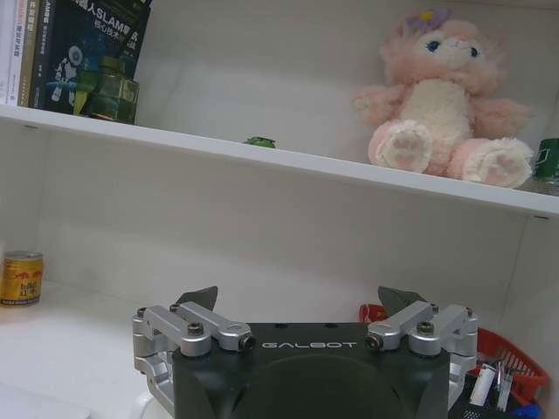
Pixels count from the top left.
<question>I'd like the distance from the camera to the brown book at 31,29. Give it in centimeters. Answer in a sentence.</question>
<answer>The depth is 52.3 cm.</answer>
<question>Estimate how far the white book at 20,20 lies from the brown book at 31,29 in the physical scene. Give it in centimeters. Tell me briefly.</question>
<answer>roughly 2.2 cm</answer>
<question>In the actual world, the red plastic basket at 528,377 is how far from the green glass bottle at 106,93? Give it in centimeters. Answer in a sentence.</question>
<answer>It comes to 75.5 cm.</answer>
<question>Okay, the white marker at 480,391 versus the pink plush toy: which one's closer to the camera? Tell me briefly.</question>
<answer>The white marker, it seems.</answer>
